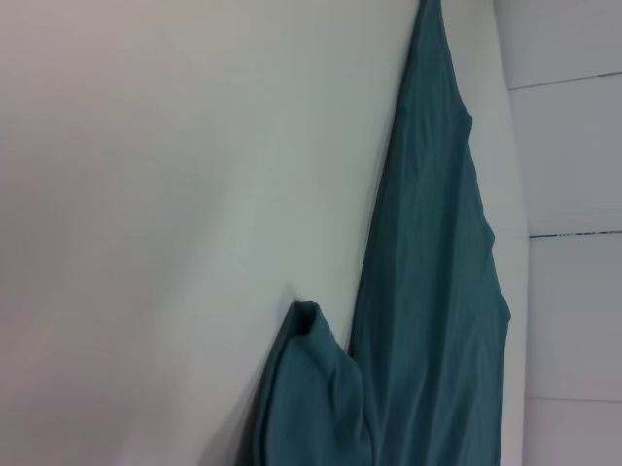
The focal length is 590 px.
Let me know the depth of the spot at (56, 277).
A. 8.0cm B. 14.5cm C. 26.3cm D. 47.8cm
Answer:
B. 14.5cm
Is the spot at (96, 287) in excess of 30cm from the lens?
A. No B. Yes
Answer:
A. No
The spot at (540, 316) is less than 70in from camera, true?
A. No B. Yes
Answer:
B. Yes
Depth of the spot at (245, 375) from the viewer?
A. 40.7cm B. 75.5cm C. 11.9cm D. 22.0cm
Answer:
D. 22.0cm
